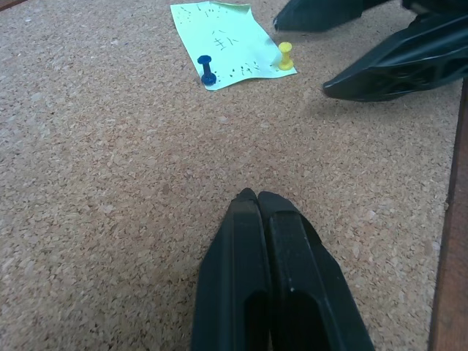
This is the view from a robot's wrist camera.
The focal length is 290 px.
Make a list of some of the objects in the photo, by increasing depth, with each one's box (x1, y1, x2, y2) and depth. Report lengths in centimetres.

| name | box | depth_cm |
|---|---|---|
| blue push pin | [197, 55, 216, 86] | 14.1 |
| yellow push pin | [278, 42, 294, 71] | 15.1 |
| green paper note | [170, 1, 297, 90] | 16.2 |

